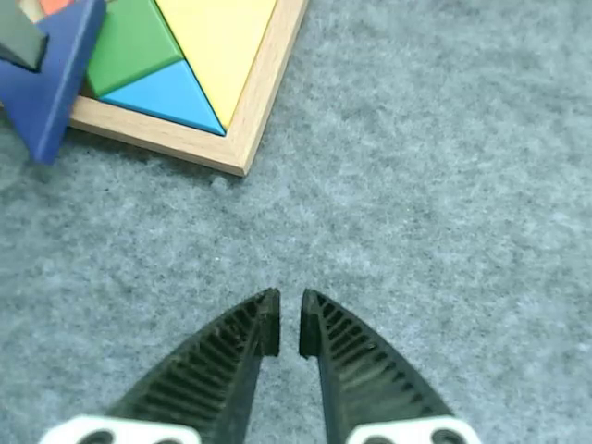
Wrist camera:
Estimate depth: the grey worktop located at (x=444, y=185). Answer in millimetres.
Around 155 millimetres
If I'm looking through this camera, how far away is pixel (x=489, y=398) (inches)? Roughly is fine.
Around 5 inches
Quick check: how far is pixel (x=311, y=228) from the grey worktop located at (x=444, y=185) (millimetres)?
Around 52 millimetres
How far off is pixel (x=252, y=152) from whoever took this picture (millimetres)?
Around 150 millimetres
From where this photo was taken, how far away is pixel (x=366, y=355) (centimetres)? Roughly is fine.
Around 9 centimetres
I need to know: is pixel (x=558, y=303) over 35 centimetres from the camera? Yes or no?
No
